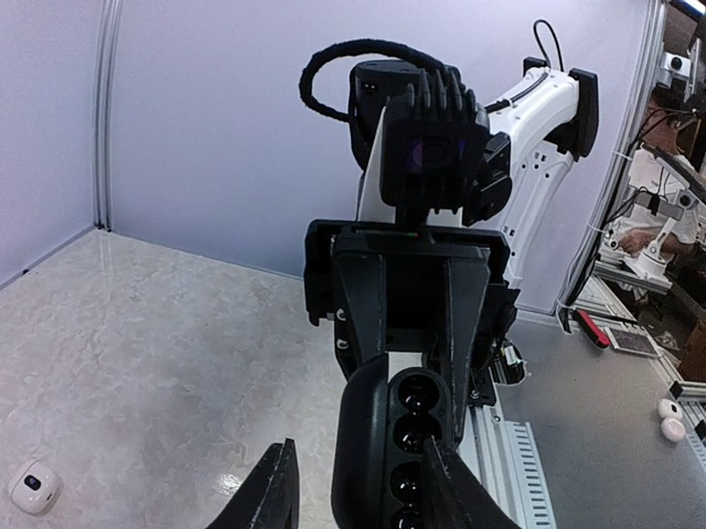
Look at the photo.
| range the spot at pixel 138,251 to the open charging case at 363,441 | 69.7 cm |
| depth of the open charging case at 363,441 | 9.9 cm |
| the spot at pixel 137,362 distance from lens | 43.0 cm |
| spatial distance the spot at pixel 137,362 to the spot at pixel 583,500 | 57.4 cm |
